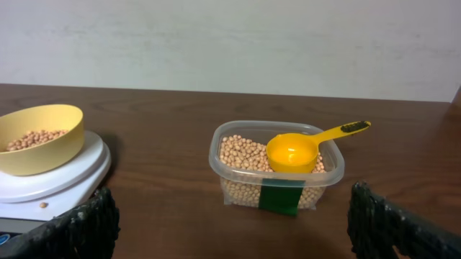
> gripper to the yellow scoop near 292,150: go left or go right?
right
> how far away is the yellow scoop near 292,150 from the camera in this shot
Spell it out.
thirty centimetres
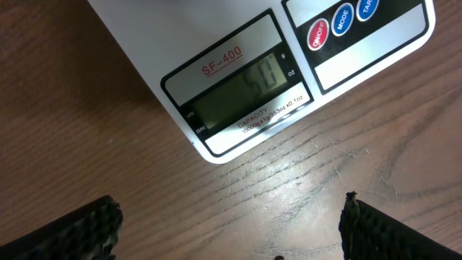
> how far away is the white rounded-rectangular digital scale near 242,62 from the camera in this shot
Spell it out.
twelve centimetres
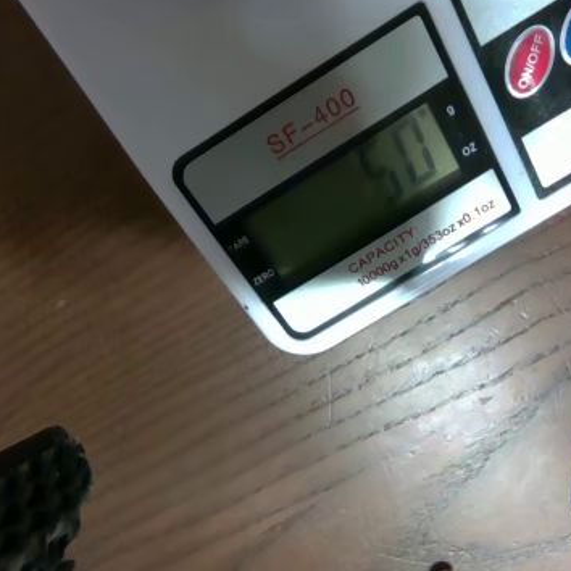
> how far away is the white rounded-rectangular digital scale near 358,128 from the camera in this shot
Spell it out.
twelve centimetres
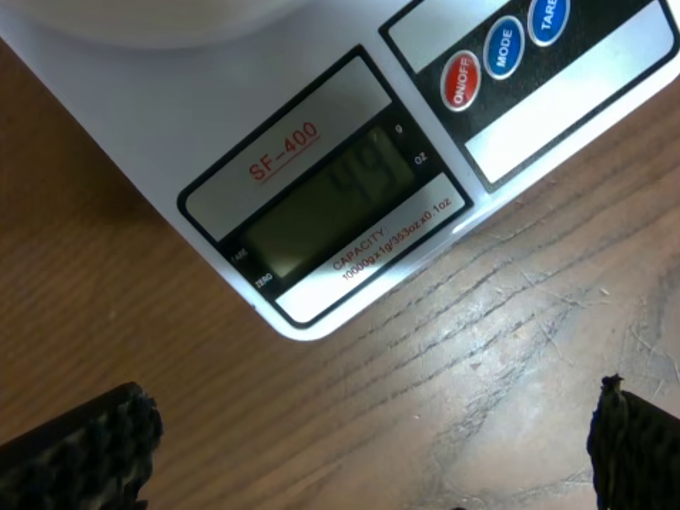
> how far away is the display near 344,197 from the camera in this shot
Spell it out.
fourteen centimetres
